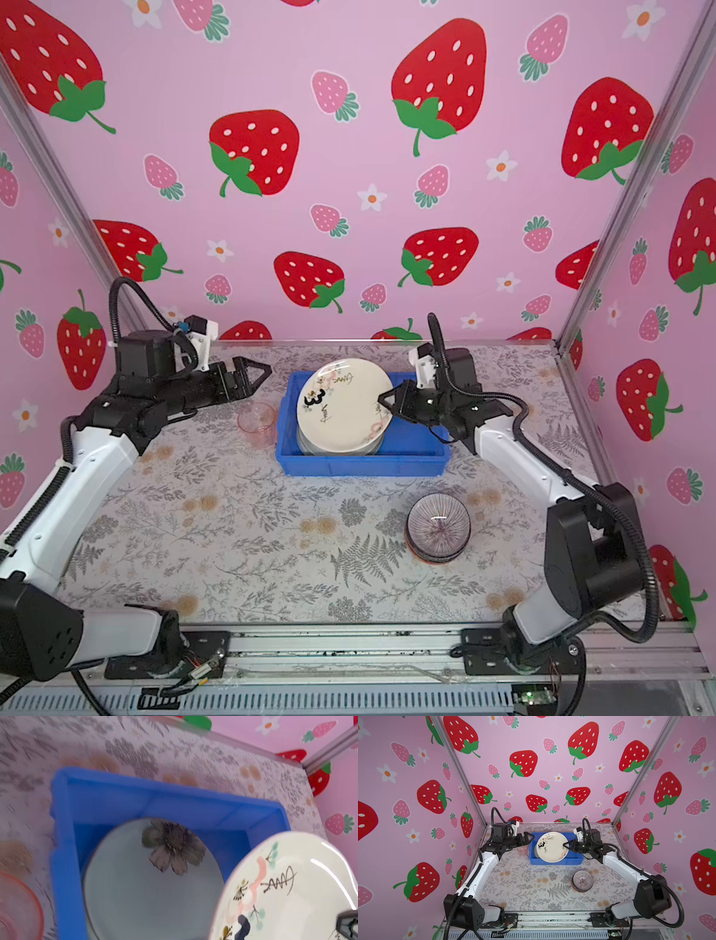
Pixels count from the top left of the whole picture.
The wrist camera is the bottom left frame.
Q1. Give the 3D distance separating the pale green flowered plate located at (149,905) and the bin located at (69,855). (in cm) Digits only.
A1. 12.9

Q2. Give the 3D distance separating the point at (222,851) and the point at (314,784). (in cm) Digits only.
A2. 54.6

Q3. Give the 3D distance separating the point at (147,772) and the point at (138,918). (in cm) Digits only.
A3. 23.2

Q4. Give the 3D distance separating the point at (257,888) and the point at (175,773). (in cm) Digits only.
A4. 32.9

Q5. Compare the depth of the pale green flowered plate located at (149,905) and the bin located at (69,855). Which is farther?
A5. pale green flowered plate

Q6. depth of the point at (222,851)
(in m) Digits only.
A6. 0.480

